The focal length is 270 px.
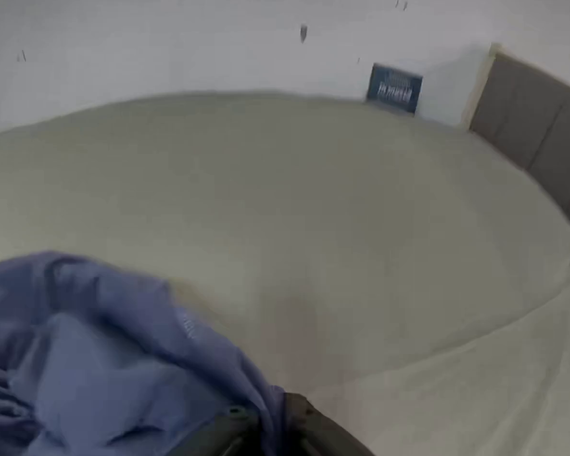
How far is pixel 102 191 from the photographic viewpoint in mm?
382

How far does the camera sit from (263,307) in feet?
0.804

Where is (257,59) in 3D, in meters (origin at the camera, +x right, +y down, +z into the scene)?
(-0.076, -0.501, 0.720)

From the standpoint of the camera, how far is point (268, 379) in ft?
0.634

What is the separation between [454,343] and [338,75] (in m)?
0.796

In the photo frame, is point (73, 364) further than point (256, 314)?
No

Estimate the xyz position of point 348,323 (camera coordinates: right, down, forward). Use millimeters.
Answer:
(60, 87, 238)

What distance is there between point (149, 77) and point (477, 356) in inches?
38.82

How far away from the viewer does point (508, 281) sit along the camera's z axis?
0.956 ft

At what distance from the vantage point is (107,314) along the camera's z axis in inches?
6.10

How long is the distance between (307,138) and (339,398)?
50.5 cm

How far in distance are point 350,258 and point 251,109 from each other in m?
0.582

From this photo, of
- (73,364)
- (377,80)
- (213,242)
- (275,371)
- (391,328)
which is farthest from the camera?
(377,80)

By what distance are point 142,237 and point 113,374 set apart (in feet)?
0.689

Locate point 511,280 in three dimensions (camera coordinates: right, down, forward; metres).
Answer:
(0.318, 0.056, 0.293)

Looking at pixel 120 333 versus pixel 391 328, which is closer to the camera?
pixel 120 333

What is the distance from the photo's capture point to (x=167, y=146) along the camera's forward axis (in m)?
0.515

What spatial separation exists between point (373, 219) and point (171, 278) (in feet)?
0.865

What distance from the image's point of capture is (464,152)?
0.658 meters

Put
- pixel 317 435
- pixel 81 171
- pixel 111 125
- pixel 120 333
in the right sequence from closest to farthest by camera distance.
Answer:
1. pixel 317 435
2. pixel 120 333
3. pixel 81 171
4. pixel 111 125

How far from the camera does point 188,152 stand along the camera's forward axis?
1.608ft

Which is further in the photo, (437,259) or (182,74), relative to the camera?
(182,74)

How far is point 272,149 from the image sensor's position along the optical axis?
0.512m
